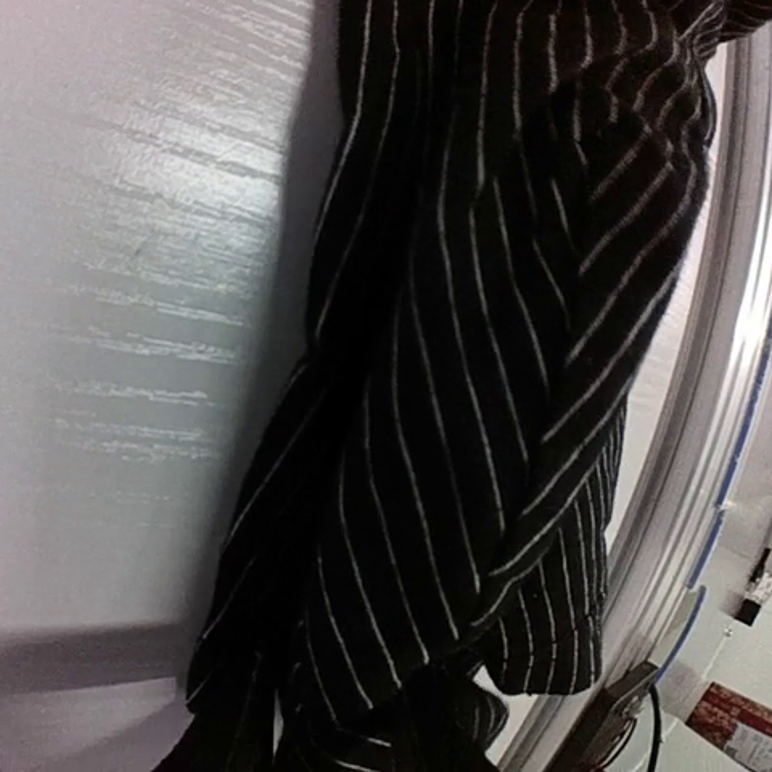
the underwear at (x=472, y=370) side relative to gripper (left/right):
Right.
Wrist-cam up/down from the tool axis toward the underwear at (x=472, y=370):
Up.
